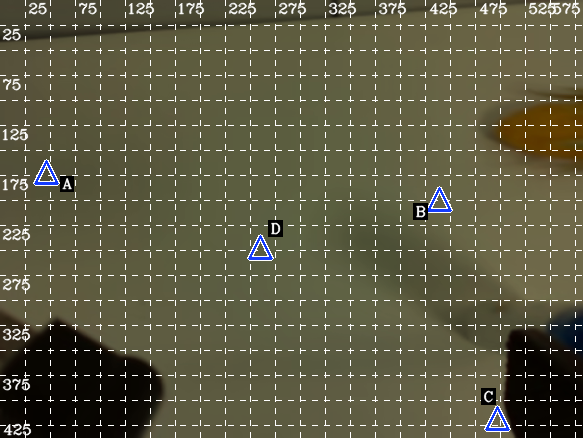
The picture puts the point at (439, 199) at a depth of 38 centimeters.
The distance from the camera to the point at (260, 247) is 38 centimeters.
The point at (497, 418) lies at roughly 35 centimeters from the camera.
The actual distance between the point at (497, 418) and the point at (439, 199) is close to 15 centimeters.
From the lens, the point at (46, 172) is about 40 centimeters away.
